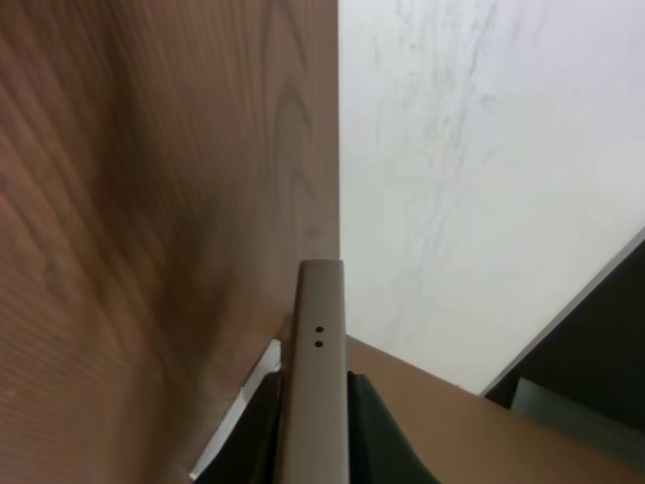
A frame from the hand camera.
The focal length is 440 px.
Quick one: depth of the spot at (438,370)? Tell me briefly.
From the viewpoint of this photo, the spot at (438,370) is 101.4 centimetres away.
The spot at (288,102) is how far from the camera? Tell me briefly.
The z-distance from the camera to the spot at (288,102) is 40.9 centimetres.
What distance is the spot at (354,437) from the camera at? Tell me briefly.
The spot at (354,437) sits 6.9 centimetres from the camera.
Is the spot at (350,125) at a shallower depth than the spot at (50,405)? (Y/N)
N
